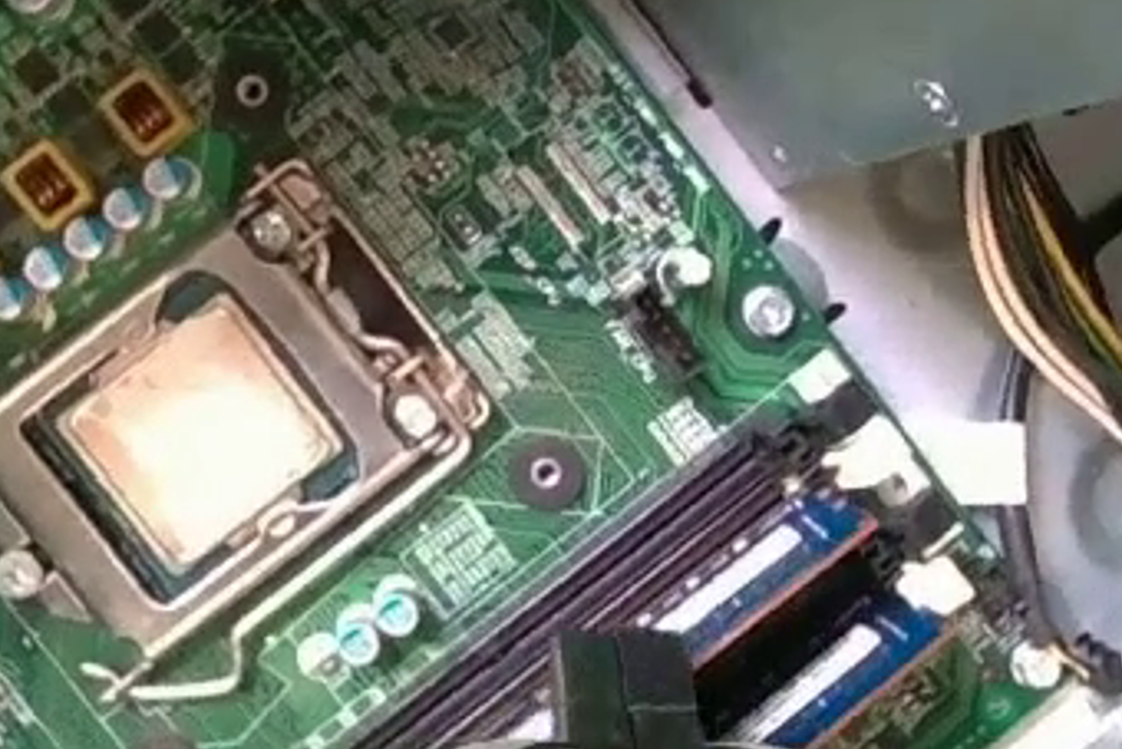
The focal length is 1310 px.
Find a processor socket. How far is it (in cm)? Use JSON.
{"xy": [212, 450], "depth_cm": 19.7}
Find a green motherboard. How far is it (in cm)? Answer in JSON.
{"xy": [130, 61], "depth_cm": 20.1}
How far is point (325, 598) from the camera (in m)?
0.203
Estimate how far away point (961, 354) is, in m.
0.219
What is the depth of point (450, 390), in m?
0.200
